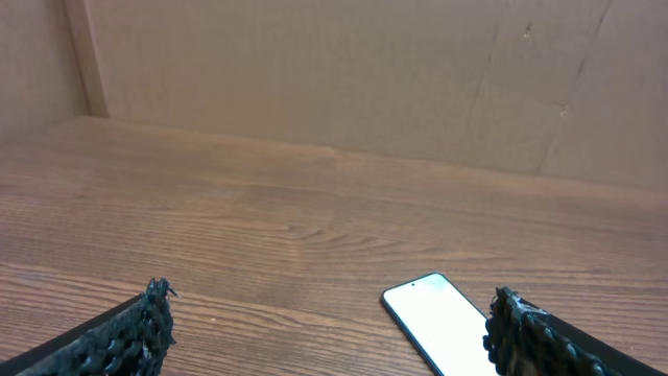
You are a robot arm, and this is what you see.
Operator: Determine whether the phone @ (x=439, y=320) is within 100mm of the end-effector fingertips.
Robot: no
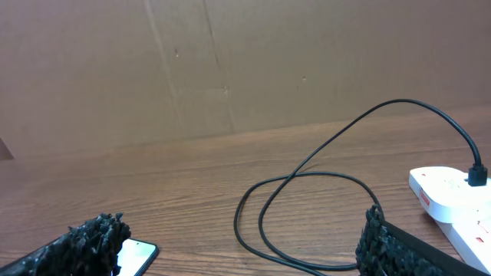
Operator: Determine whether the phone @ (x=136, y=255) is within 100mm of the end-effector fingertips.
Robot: no
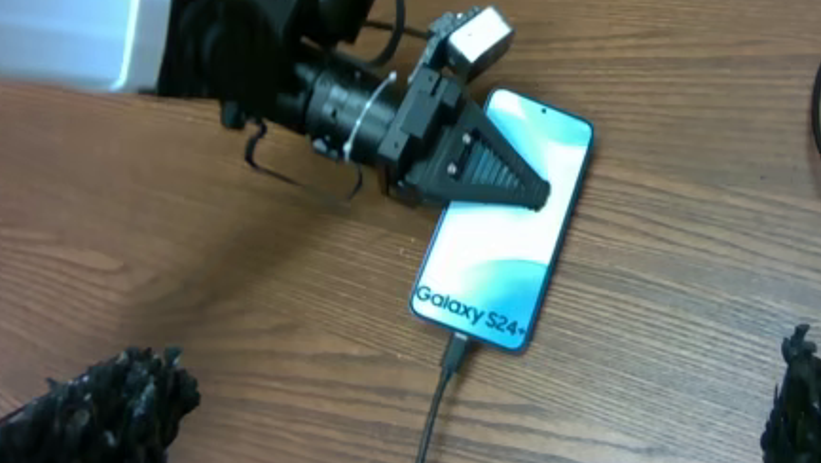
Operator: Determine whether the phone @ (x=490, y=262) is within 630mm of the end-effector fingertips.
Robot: yes
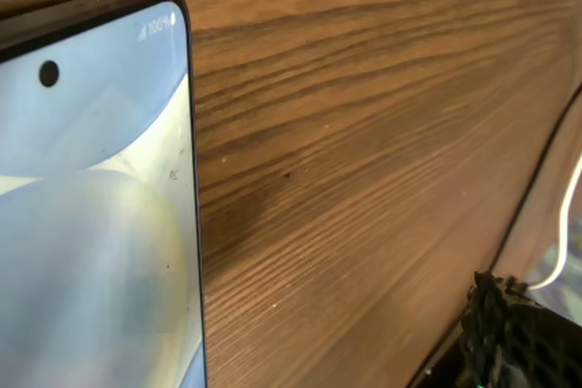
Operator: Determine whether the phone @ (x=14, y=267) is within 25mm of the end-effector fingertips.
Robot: no
